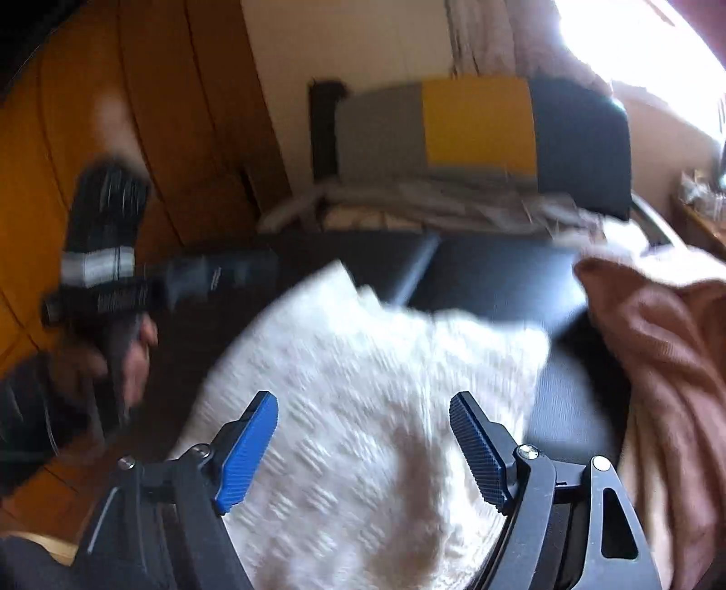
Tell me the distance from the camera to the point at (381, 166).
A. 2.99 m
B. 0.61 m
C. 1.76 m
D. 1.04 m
D

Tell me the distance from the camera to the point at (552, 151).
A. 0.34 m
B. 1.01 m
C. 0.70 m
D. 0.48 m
C

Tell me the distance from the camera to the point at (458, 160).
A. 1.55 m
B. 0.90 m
B

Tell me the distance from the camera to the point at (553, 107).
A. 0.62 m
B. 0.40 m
A

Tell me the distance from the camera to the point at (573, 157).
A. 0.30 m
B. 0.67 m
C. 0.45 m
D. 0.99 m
B

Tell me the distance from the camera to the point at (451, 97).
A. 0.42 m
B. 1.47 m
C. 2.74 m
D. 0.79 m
D

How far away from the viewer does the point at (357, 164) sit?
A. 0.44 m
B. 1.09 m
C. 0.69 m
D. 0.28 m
B

